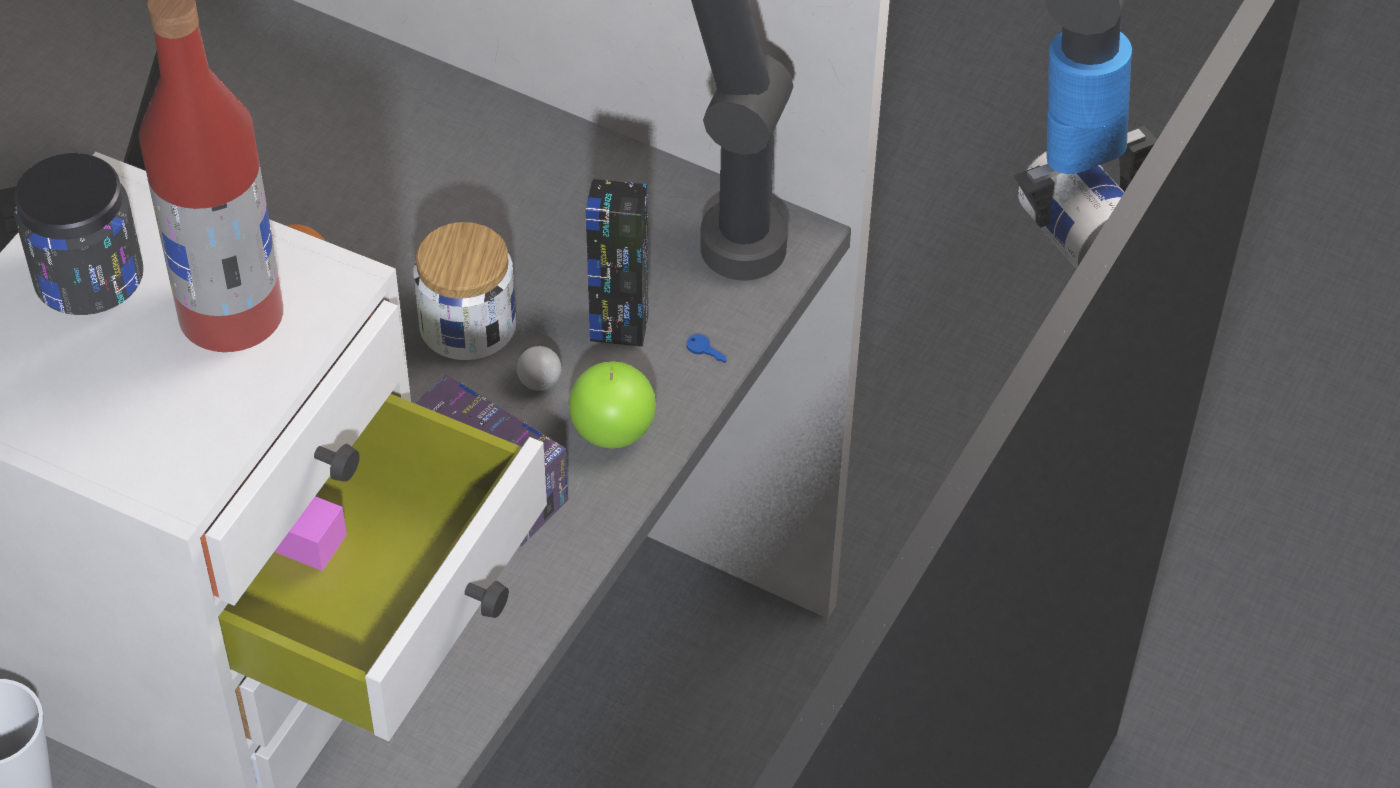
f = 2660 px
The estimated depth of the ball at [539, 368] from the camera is 2.4 metres.
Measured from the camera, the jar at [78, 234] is 1.9 metres away.
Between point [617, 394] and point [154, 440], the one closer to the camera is point [154, 440].
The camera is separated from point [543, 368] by 2.4 metres.
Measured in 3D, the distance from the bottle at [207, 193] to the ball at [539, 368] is 0.6 metres.
